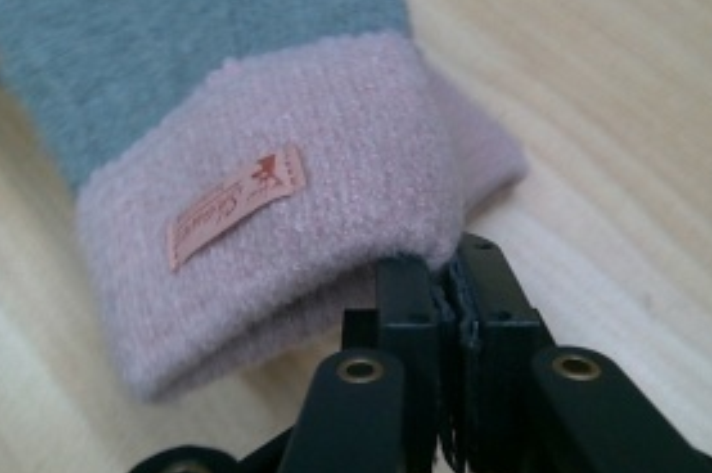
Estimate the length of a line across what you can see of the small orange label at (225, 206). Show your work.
True span ≈ 2.9 cm
Opposite edges: (167, 244), (299, 160)
Apparent span = √((299 − 167)² + (244 − 160)²) = 156 px
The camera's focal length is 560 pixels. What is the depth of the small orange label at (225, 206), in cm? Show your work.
Distance = focal length × true span ÷ apparent span = 560 × 2.9 ÷ 156 = 10.4 cm
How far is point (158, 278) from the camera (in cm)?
10.1
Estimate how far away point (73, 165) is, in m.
0.119
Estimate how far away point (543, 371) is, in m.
0.071
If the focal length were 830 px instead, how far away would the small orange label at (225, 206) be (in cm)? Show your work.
Distance = focal length × true span ÷ apparent span = 830 × 2.9 ÷ 156 = 15.4 cm
